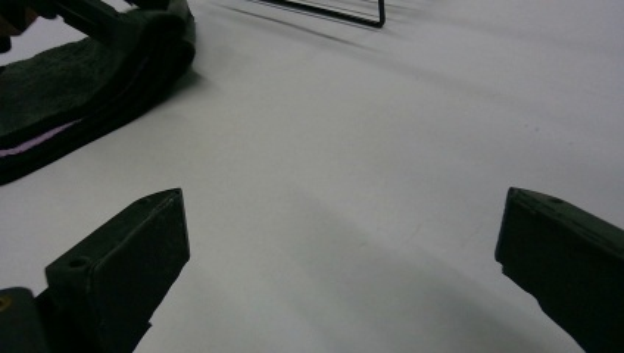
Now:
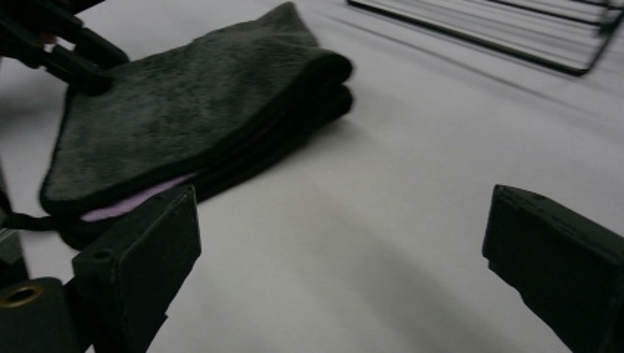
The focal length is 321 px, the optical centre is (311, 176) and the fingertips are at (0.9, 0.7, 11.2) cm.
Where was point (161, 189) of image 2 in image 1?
[53, 134]
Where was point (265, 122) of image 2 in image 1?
[131, 76]
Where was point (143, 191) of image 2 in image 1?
[39, 135]
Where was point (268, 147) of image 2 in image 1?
[137, 96]
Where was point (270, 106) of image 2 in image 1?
[129, 61]
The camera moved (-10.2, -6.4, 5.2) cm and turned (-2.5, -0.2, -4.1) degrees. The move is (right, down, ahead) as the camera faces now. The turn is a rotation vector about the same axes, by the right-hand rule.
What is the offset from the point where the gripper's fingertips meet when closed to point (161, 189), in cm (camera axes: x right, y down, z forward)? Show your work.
Same point in image 1: (53, 134)
Lens distortion: small
Corrected for the turn = (53, 134) rotated by (2.5, 0.2, 4.1) degrees = (57, 101)
Disparity in x = 57 - 161 = -104 px
Pixels from centre = 57 - 311 = -254 px
Depth = (focal length · move right - pixels from centre · move ahead) / disparity = (321 · (-10.2) - (-254) · 5.2) / (-104) = (-3274.2 - (-1320.8)) / (-104) = -1953.4 / (-104) = 18.8 cm
Right of the camera = (x - centre x) · depth / focal length = (161 - 311) · 18.8 / 321 = -8.8 cm
Down from the camera = (y - centre y) · depth / focal length = (189 - 176) · 18.8 / 321 = 0.8 cm
From the fingertips = (right, down, depth) - fingertips = (-8.8, 0.8, 18.8) - (0.9, 0.7, 11.2) = (-9.7, 0.1, 7.6) cm
Between the fingers? no
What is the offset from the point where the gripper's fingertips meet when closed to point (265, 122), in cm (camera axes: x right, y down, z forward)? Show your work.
Same point in image 1: (131, 76)
Lens distortion: small
Corrected for the turn = (131, 76) rotated by (2.5, 0.2, 4.1) degrees = (138, 48)
Disparity in x = 138 - 265 = -127 px
Pixels from centre = 138 - 311 = -173 px
Depth = (focal length · move right - pixels from centre · move ahead) / disparity = (321 · (-10.2) - (-173) · 5.2) / (-127) = (-3274.2 - (-899.6)) / (-127) = -2374.6 / (-127) = 18.7 cm
Right of the camera = (x - centre x) · depth / focal length = (265 - 311) · 18.7 / 321 = -2.7 cm
Down from the camera = (y - centre y) · depth / focal length = (122 - 176) · 18.7 / 321 = -3.1 cm
From the fingertips = (right, down, depth) - fingertips = (-2.7, -3.1, 18.7) - (0.9, 0.7, 11.2) = (-3.6, -3.8, 7.5) cm
Between the fingers? no
